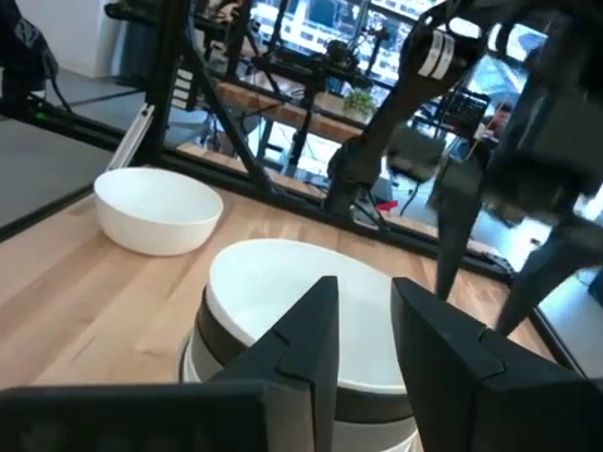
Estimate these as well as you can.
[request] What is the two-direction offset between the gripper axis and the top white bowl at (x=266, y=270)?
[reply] You'd move 5.1 cm left and 5.5 cm down.
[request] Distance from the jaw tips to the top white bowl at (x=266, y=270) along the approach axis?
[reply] That'd be 12.0 cm.
